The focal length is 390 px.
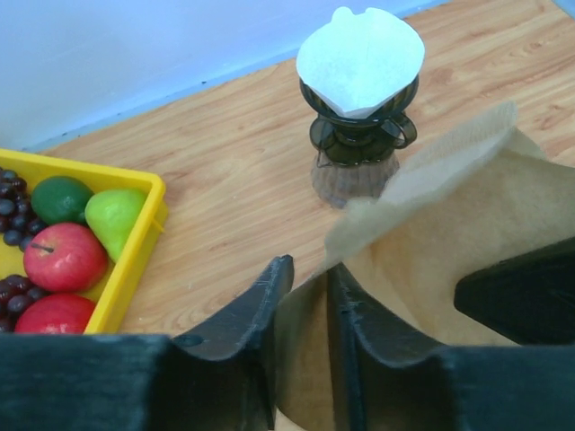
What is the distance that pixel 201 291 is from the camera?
0.454 m

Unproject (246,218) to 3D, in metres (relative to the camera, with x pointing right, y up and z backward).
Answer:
(-0.050, -0.004, -0.490)

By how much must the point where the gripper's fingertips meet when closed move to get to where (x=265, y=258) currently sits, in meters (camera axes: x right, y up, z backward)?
(-0.033, -0.032, -0.313)

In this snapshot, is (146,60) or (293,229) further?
(146,60)

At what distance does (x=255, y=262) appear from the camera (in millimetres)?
461

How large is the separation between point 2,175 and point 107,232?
0.195 metres

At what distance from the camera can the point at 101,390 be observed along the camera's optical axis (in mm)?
31

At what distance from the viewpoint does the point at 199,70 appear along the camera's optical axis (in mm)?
611

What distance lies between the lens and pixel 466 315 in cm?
13.8

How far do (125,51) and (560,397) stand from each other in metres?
0.619

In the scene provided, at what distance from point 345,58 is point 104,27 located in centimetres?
35.7

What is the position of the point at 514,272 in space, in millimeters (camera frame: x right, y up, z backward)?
(70, -18, -115)

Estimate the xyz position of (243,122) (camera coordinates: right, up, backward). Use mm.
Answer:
(-63, 134, -564)

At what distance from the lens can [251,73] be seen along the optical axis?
610 millimetres

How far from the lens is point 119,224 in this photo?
43.9 cm

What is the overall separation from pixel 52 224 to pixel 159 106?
0.770 ft

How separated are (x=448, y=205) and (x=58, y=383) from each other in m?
0.121

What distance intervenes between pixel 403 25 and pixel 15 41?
0.460 m

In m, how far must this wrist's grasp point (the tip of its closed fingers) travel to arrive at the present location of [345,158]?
0.263

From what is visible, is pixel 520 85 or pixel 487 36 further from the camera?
pixel 487 36

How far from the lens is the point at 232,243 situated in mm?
477

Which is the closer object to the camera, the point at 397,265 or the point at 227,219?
the point at 397,265

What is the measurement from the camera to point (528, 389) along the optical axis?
3.0 cm

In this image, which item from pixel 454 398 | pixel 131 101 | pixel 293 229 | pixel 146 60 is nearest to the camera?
pixel 454 398

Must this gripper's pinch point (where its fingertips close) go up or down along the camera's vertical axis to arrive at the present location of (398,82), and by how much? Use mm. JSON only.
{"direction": "up", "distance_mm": 125}

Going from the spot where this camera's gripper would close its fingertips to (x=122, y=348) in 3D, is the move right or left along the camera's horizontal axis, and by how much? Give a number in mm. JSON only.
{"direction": "left", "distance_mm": 21}

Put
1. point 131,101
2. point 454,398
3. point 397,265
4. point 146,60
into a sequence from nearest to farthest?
point 454,398
point 397,265
point 146,60
point 131,101
